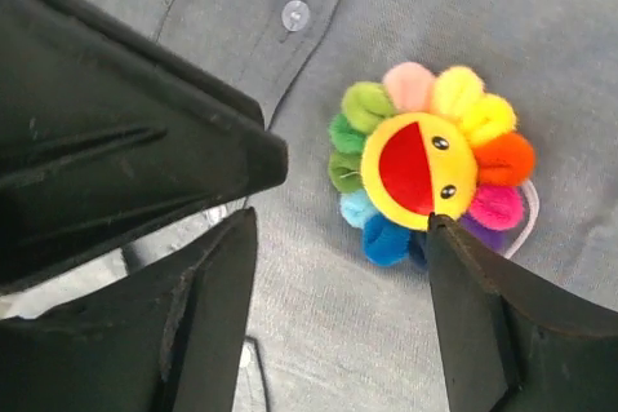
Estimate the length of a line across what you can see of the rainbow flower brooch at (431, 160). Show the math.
True size ≈ 6.9 cm
Edge pixels: (330, 177), (529, 144)
Size in pixels = sqrt((529 - 330)^2 + (177 - 144)^2) = 202 px
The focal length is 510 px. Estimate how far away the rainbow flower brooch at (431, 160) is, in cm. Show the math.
Depth = focal length * true size / size in pixels = 510 * 6.9 / 202 = 17.4 cm
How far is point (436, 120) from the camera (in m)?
0.158
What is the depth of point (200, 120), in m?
0.123
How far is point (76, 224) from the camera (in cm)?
11.9
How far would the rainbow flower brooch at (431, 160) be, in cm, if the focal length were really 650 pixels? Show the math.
Depth = focal length * true size / size in pixels = 650 * 6.9 / 202 = 22.2 cm
